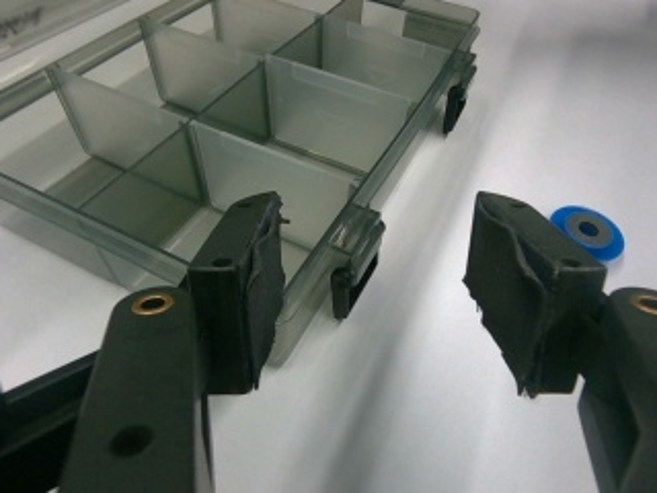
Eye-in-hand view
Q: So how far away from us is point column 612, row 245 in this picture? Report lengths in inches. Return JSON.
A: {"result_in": 6.6}
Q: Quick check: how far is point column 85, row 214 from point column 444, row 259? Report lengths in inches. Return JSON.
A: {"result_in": 4.7}
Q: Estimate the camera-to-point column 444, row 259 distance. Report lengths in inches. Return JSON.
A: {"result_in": 6.6}
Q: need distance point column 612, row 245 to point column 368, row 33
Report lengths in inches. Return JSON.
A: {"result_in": 5.4}
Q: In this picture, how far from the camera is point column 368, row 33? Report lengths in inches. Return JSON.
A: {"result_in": 7.9}
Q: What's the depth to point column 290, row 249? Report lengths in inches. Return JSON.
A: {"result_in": 6.6}
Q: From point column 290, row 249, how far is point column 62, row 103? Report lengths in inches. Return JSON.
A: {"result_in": 4.1}
